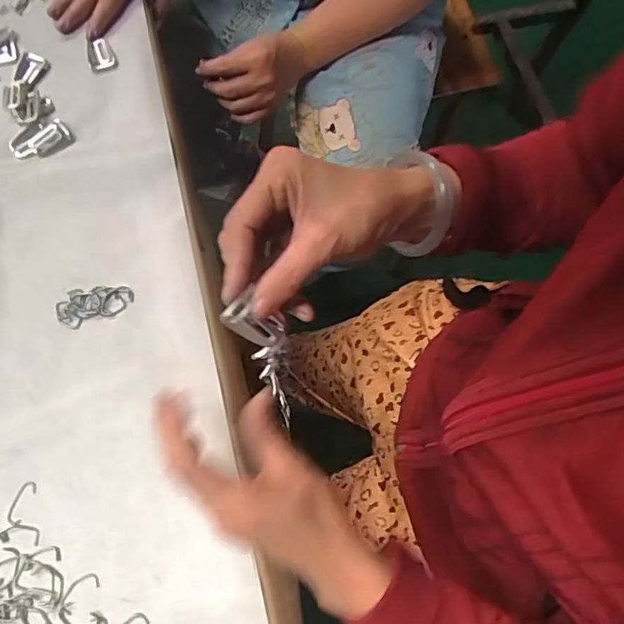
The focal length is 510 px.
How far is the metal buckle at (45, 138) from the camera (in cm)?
50.4
